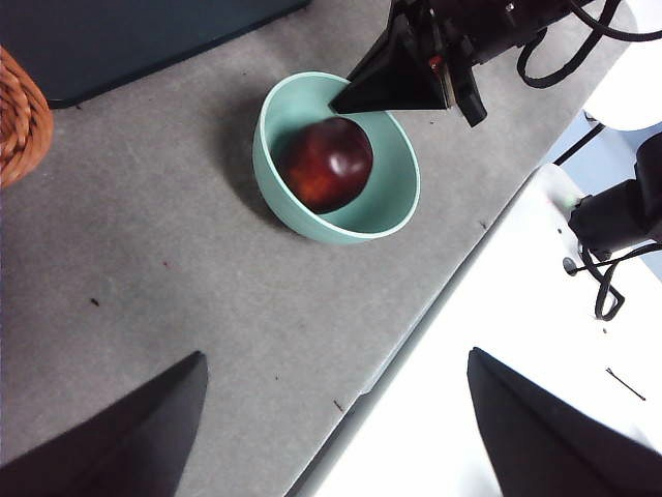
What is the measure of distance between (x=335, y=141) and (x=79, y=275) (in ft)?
0.548

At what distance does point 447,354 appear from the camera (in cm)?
36.1

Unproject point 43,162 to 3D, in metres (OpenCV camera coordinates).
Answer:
(-0.168, -0.050, 0.269)

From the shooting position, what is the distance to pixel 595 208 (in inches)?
18.28

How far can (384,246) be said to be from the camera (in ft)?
1.208

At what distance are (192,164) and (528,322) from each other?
1.008 ft

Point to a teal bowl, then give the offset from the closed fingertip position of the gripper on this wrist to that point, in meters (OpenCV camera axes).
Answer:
(398,207), offset (0.040, -0.058, 0.197)

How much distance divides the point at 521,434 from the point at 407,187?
9.70 inches

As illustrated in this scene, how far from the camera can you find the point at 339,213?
1.120 feet

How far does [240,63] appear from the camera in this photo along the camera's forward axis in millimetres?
358

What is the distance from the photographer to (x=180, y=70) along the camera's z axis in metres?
0.332

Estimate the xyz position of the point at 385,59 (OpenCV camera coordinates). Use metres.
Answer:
(0.030, -0.123, 0.305)

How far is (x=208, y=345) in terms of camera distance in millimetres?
281

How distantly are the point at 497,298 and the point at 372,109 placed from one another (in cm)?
19.6

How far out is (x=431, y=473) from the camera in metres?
0.321

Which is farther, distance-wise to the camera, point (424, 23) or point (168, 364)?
point (424, 23)

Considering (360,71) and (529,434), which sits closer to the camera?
(529,434)

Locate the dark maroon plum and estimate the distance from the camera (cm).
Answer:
[323,165], 29.3 cm

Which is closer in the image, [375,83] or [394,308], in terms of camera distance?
[375,83]
